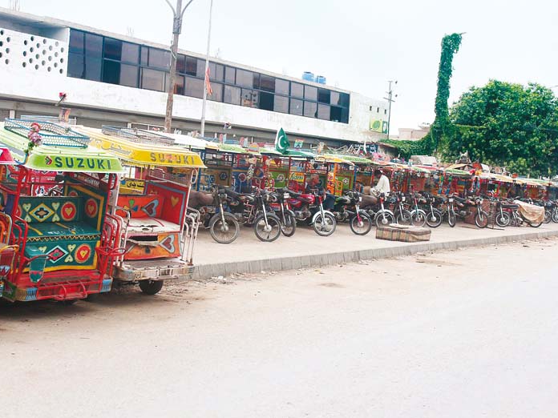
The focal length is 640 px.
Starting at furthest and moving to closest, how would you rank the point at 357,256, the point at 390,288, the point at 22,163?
the point at 357,256
the point at 390,288
the point at 22,163

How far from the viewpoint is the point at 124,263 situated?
329 inches

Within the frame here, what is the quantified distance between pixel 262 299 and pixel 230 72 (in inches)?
1110

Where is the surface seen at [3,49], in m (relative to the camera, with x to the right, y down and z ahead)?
(-10.95, -6.36, 25.21)

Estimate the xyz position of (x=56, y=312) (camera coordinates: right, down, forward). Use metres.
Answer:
(-2.64, 1.23, 7.55)

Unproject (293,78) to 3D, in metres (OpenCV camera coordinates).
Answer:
(0.93, -8.14, 39.89)

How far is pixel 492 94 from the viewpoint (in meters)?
40.7

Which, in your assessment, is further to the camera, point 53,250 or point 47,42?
point 47,42

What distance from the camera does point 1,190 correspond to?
7.16m

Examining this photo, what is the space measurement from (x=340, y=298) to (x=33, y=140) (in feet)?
16.5

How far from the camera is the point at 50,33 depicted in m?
27.9

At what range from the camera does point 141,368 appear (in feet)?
18.3

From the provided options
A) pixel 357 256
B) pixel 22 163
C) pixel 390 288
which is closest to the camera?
pixel 22 163

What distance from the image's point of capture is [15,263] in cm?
695

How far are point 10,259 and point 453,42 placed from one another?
38.9m

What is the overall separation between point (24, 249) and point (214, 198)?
25.6 ft

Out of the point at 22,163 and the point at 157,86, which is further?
the point at 157,86

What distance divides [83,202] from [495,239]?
16.1 m

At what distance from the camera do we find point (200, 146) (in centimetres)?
1362

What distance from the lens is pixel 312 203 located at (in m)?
17.7

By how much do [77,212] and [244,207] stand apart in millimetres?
7460

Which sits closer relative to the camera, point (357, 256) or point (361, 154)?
point (357, 256)

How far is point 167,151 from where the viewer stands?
875 cm
